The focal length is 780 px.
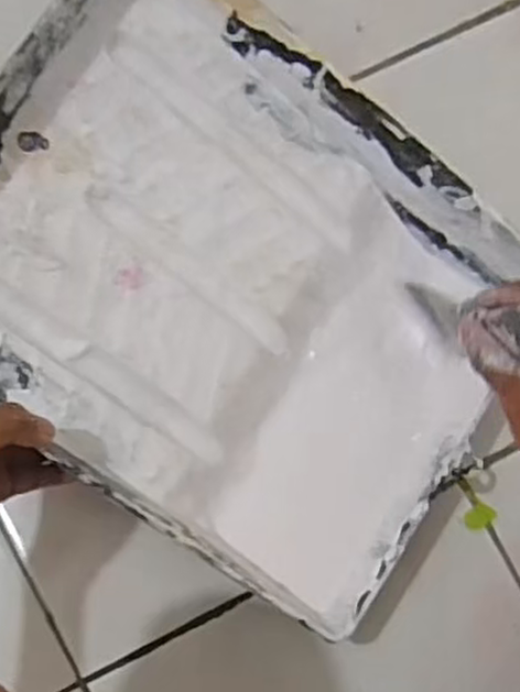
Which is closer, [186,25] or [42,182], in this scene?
[42,182]

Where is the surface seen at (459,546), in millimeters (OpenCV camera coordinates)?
(145, 146, 548)

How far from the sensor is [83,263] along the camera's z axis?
0.487 meters

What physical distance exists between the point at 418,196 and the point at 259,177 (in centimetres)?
11.0

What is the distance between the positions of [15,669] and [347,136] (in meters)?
0.423

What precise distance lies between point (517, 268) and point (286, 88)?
0.642ft

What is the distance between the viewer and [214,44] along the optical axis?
0.546 metres

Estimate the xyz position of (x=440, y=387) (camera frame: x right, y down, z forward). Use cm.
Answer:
(12.7, 3.2, 55.4)

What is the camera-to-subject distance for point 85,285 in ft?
1.591

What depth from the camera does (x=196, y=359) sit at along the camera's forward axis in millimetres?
503

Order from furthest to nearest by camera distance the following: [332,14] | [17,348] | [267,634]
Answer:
1. [332,14]
2. [267,634]
3. [17,348]

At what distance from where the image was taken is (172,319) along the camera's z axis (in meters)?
0.501

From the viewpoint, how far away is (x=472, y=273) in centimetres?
58.5

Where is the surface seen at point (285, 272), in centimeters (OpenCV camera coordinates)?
(1.7, -4.5, 53.8)

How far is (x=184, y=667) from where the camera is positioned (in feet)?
1.680

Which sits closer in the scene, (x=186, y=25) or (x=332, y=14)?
(x=186, y=25)

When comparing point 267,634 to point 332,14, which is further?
point 332,14

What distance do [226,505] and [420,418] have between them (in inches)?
5.91

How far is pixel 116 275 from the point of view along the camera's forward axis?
492 mm

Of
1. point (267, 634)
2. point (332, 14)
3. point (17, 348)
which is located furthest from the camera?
point (332, 14)

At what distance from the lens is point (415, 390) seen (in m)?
0.551

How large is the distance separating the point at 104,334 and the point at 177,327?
0.152 feet

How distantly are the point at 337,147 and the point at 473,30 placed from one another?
204 mm
